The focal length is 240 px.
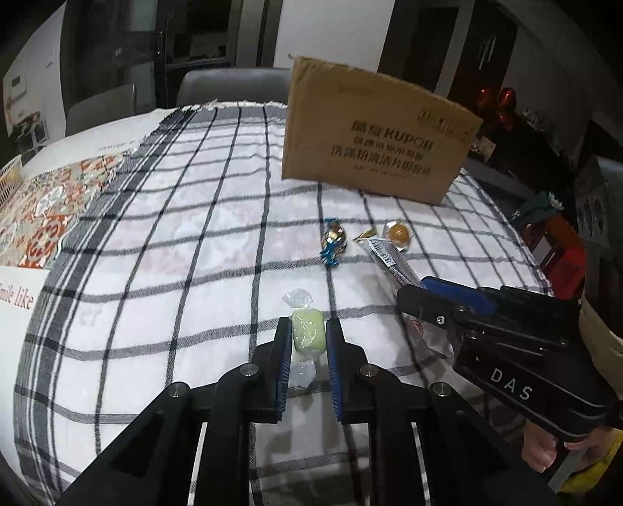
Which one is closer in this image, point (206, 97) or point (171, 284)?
point (171, 284)

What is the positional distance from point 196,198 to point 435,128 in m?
0.284

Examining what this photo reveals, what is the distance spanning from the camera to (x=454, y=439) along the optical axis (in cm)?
4.4

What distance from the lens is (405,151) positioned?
241 mm

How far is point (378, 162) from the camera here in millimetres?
255

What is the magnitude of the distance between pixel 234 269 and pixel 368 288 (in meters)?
0.114

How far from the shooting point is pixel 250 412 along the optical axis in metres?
0.065

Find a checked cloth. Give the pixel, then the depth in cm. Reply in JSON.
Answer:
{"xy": [175, 253], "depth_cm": 19.2}

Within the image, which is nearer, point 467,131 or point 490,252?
point 467,131

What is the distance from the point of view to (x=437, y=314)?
0.112 m

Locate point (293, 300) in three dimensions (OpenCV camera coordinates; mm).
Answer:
(-9, 22, 147)

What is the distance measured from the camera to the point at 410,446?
44mm

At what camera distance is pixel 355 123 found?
0.216 metres

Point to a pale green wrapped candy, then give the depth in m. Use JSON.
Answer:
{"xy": [308, 336], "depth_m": 0.118}

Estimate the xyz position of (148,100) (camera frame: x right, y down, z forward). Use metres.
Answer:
(-1.049, -1.079, 1.025)

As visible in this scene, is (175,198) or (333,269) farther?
(175,198)

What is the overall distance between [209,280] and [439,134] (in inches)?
11.30

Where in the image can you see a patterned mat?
[51, 206]

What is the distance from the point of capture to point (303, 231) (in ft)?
0.761

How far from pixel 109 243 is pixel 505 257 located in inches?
20.09
